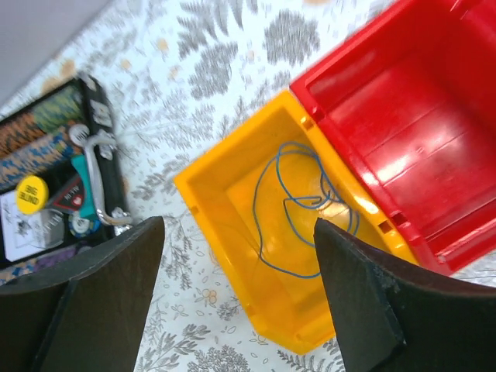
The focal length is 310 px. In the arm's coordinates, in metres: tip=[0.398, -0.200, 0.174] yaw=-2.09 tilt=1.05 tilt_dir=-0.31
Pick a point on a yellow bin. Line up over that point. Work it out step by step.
Yellow bin: at (232, 256)
Where the gripper would land: (294, 227)
Error right in the image: about -0.038 m
Error up in the image: about -0.023 m
Image right, in the arm's axes = (cos(yaw), sin(yaw)) = (cos(-2.09), sin(-2.09)) = (-0.496, -0.868)
Image up, in the arm's axes = (-sin(yaw), cos(yaw)) = (0.868, -0.496)
Move = error right * image right + error up * image up = -0.038 * (-0.496, -0.868) + (-0.023) * (0.868, -0.496) = (-0.001, 0.044) m
Target = tip + move = (0.398, -0.200) + (-0.001, 0.044) = (0.397, -0.156) m
Length of the move = sqrt((-0.001)^2 + 0.044^2) = 0.044 m
Already lined up (within 0.02 m)? 0.044 >= 0.02, so no
